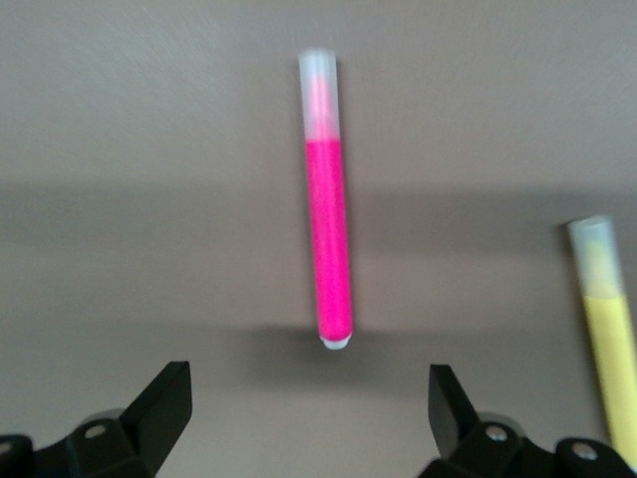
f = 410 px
Scanning the image from left to right, is the yellow pen at pixel (593, 237) passed before the magenta pen at pixel (322, 152)?
(a) no (b) yes
(a)
Which thirds line would the yellow pen at pixel (593, 237) have to cross the centre of the frame to reach: right or left?
(a) right (b) left
(b)
Ranked by vertical place in the image, with rank 1 nearest the top edge, which of the magenta pen at pixel (322, 152) or the yellow pen at pixel (593, 237) has the higher-numbered rank?
(a) the yellow pen (b) the magenta pen
(a)
